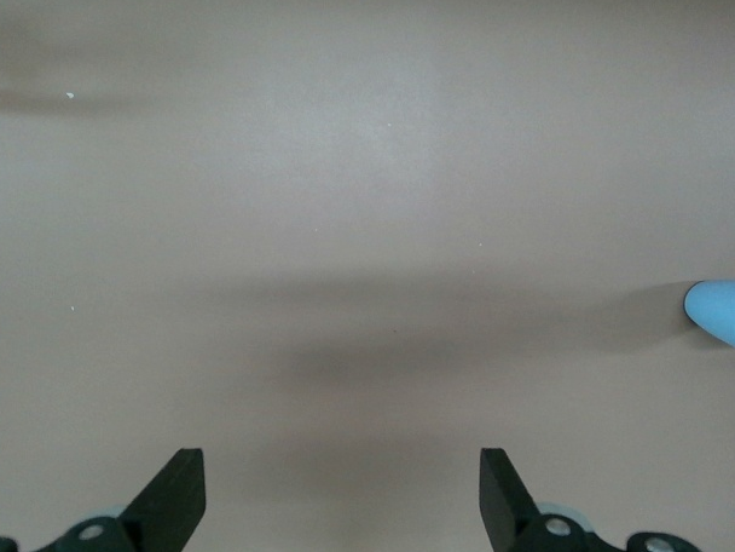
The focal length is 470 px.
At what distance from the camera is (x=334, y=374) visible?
1.940 ft

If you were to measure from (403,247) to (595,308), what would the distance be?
252 millimetres

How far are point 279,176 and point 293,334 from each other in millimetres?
192

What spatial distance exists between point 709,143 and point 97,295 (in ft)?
2.467

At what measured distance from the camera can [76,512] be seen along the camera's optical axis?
0.626 meters

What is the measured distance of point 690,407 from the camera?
0.604 meters

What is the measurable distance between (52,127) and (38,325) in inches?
9.38

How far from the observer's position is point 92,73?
0.524 m

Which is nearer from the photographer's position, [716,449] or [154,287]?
[154,287]

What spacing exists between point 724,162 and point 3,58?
32.71 inches

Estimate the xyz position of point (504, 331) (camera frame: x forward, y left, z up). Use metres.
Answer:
(0.582, -0.171, -0.069)

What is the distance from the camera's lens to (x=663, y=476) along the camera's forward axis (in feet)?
2.036

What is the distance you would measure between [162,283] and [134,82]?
23.0 centimetres

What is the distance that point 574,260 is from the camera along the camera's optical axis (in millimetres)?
566

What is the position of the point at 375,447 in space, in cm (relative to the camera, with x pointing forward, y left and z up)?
(61.0, -1.0, -22.4)

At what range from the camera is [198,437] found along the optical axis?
60.6 cm

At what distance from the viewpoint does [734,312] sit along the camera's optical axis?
0.496 metres

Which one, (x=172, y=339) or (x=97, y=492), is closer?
(x=172, y=339)

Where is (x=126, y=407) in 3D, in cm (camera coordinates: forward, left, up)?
(59.8, 30.9, -16.8)

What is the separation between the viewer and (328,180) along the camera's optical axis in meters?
0.547

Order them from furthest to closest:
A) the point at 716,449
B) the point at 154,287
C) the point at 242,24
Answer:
the point at 716,449
the point at 154,287
the point at 242,24

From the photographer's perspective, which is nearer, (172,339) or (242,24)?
(242,24)

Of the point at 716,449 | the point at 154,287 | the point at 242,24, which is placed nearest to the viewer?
the point at 242,24
